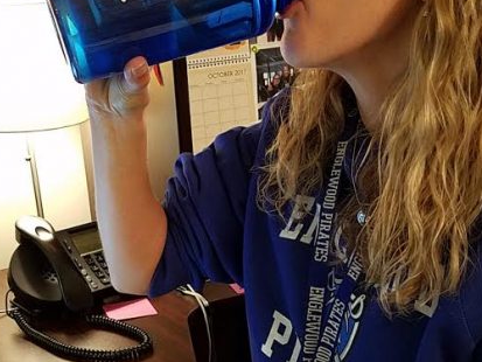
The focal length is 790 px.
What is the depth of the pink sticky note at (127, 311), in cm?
127.9
